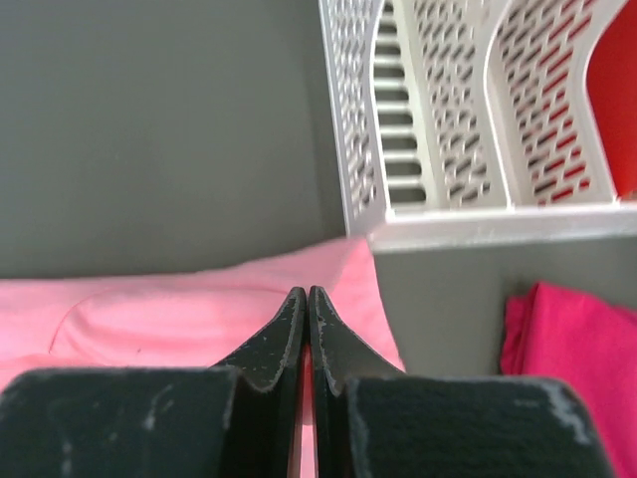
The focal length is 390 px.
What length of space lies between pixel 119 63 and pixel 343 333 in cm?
31.9

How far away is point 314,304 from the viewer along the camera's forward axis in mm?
121

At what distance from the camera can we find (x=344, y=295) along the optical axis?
0.286 m

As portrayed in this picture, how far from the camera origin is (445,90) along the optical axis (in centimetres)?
31.1

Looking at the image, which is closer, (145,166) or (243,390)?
(243,390)

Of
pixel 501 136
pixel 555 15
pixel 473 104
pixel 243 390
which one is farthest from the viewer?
pixel 501 136

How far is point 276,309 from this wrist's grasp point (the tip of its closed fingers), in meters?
0.133

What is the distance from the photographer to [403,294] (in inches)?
12.10

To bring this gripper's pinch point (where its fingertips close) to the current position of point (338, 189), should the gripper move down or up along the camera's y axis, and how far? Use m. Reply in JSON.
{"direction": "up", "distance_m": 0.063}

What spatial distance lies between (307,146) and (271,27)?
0.392 feet

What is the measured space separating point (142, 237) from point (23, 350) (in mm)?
101

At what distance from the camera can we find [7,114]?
286mm

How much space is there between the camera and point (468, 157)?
0.284 metres

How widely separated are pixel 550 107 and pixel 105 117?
351 millimetres

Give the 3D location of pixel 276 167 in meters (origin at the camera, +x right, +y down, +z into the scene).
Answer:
(-0.034, -0.060, 0.314)

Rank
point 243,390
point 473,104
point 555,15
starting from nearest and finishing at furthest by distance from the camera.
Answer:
point 243,390, point 473,104, point 555,15

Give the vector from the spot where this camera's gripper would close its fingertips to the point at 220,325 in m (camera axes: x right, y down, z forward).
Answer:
(-0.063, 0.036, 0.117)

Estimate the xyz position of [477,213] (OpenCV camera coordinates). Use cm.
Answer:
(9.7, -1.8, 23.7)

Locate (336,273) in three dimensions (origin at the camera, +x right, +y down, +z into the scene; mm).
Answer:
(14, 23, 286)

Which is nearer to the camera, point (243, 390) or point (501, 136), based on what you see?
point (243, 390)

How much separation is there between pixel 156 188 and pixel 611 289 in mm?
395

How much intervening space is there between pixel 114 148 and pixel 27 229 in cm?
8.3

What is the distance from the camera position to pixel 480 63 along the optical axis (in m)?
0.263

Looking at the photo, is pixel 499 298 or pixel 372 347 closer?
pixel 372 347

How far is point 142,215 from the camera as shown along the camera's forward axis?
0.286m

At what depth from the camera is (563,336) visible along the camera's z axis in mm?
289

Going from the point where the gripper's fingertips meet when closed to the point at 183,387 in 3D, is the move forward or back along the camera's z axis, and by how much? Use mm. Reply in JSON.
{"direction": "back", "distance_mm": 117}
